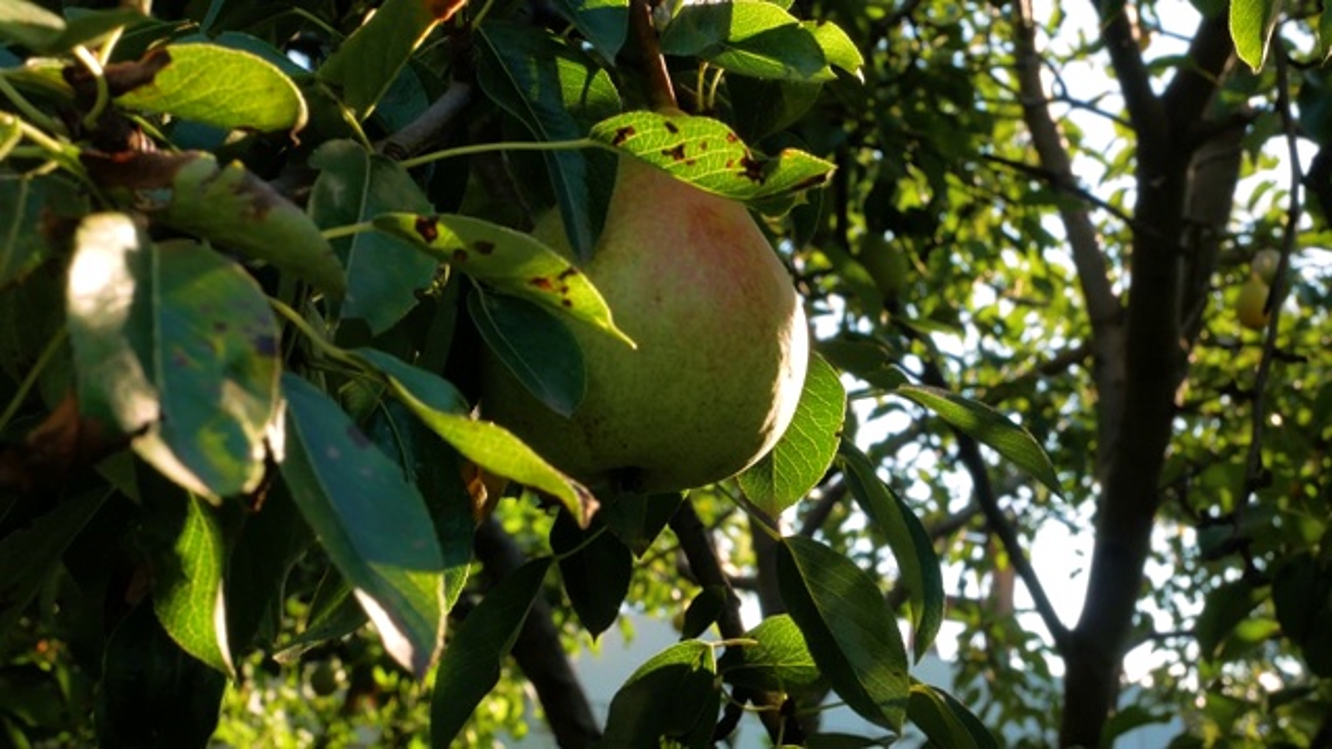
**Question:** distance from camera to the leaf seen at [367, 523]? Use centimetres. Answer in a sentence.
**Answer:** The leaf seen at [367, 523] lies at roughly 56.0 centimetres from the camera.

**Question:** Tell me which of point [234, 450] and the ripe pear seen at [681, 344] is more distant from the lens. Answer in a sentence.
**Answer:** Of point [234, 450] and the ripe pear seen at [681, 344], the more remote from the camera is the ripe pear seen at [681, 344].

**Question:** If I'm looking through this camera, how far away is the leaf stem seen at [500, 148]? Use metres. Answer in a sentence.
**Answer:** The leaf stem seen at [500, 148] appears at a camera distance of 0.691 metres.

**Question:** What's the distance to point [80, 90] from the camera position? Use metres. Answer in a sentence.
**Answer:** Along the camera's viewing axis, point [80, 90] is 0.607 metres out.

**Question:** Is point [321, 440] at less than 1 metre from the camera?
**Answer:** Yes.

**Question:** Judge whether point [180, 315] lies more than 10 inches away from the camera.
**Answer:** Yes.

